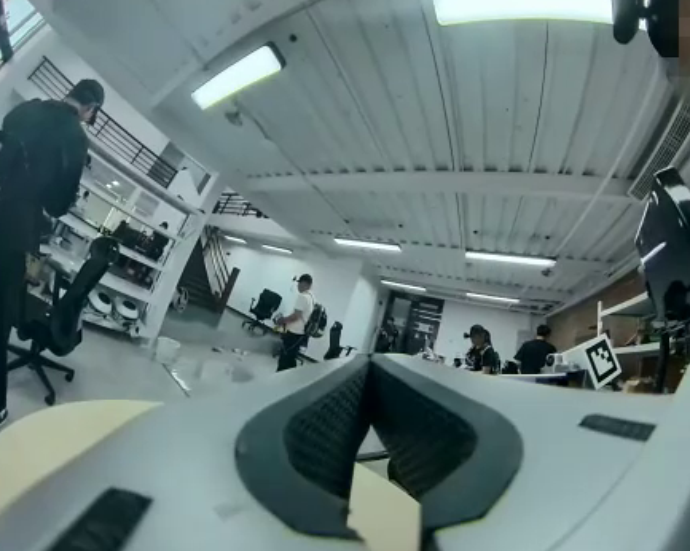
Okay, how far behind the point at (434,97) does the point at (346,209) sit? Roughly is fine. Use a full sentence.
Relative to the point at (434,97), the point at (346,209) is further back by 2.3 m.
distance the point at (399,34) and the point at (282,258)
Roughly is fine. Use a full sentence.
The real-world distance between the point at (399,34) and the point at (282,258) is approximately 5.2 m.
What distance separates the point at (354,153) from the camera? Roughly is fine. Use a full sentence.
By my estimate, the point at (354,153) is 2.4 m from the camera.
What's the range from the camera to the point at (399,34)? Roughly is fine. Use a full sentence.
The distance between the lens and the point at (399,34) is 1.0 m.
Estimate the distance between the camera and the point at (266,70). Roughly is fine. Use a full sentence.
The distance from the camera to the point at (266,70) comes out to 1.2 m.
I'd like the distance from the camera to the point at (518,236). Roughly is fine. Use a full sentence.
From where the picture was taken, the point at (518,236) is about 2.9 m away.
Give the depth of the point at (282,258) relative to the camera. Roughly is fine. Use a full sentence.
The camera sees the point at (282,258) at a depth of 5.7 m.
